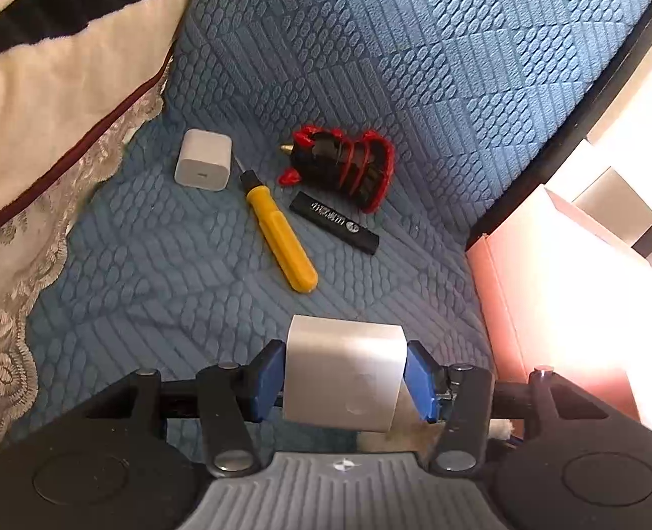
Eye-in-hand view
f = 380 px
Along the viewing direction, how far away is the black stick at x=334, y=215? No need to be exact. 34 cm.
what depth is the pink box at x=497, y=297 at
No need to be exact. 36 cm.
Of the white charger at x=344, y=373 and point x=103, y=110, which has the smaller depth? The white charger at x=344, y=373.
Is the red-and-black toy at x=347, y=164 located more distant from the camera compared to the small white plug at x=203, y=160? Yes.
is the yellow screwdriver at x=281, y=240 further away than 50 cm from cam No.
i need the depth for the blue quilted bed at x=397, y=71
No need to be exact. 31 cm.
